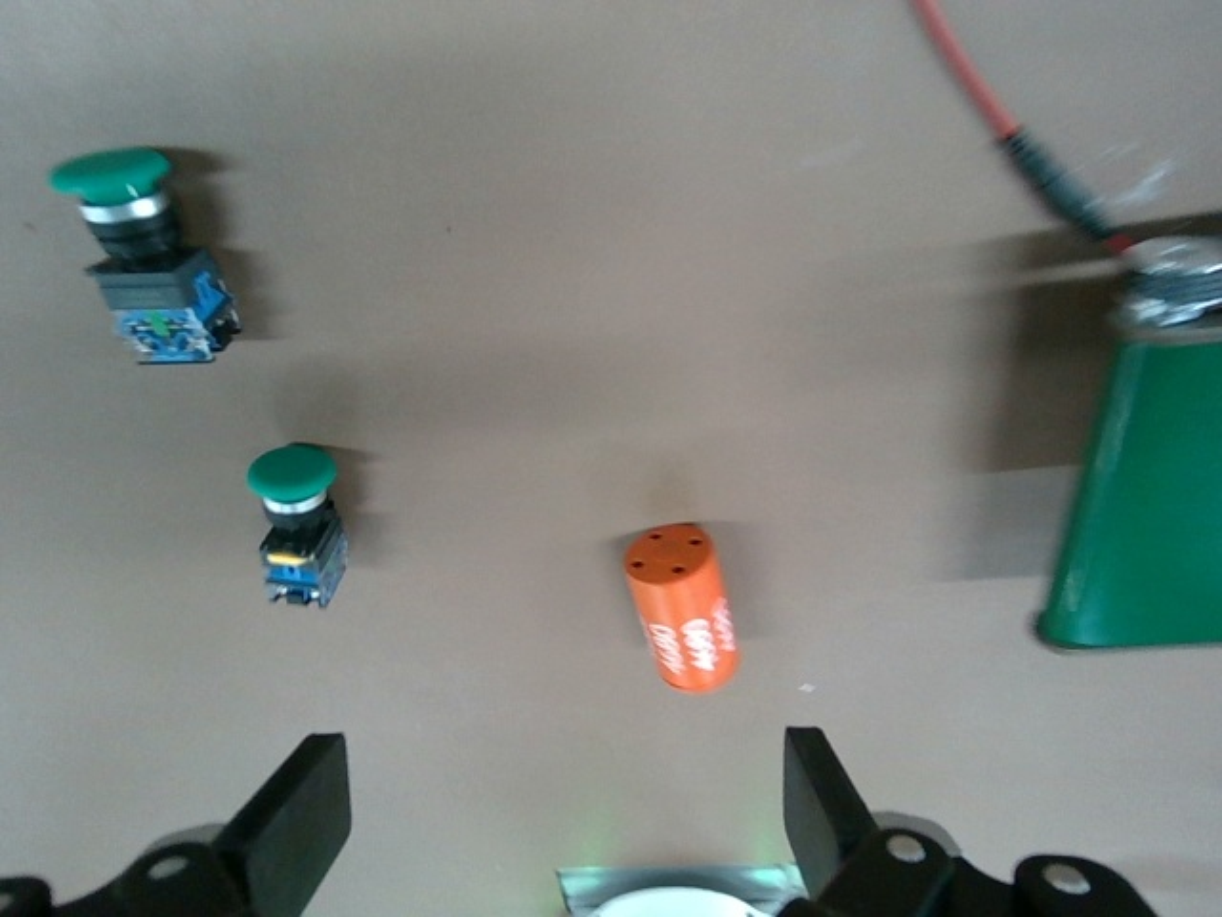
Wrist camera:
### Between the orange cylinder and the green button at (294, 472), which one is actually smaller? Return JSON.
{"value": "green button"}

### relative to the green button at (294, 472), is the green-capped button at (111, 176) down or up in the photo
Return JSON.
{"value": "up"}

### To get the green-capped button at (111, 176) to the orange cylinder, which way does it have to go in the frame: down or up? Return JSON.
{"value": "down"}

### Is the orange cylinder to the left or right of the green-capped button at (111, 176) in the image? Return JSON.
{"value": "right"}

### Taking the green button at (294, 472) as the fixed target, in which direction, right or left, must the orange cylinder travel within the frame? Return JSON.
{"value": "left"}

